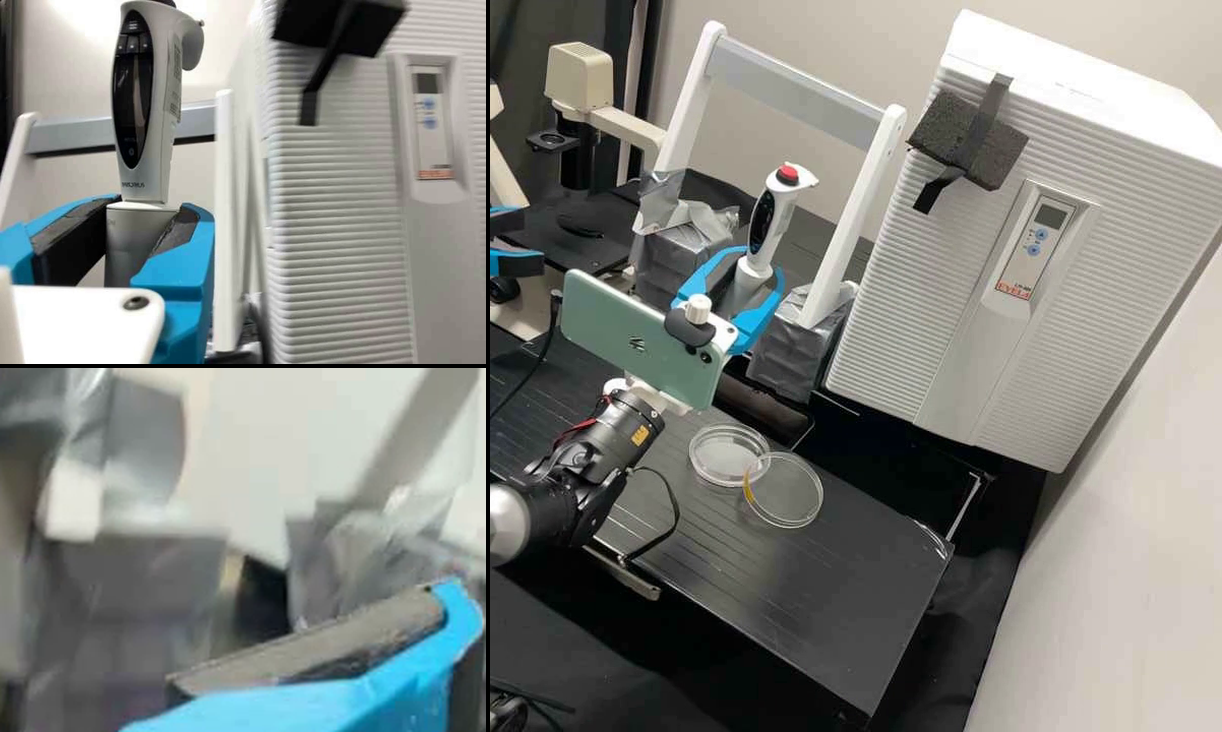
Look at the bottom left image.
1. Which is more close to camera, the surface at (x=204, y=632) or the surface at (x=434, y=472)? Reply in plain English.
The surface at (x=204, y=632) is closer to the camera.
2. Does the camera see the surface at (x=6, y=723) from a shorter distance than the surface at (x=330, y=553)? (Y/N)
Y
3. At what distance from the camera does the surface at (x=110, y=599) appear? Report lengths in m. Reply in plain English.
It's about 0.381 m away.
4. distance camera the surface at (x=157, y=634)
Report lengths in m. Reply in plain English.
0.398 m.
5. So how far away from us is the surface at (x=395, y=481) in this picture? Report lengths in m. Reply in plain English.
Around 0.597 m.
